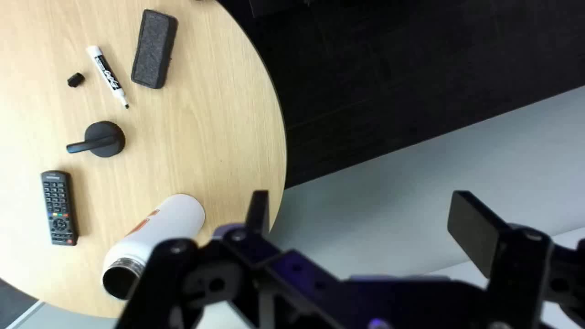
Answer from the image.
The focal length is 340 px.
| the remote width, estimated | 0.051 m. |
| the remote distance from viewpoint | 0.658 m. |
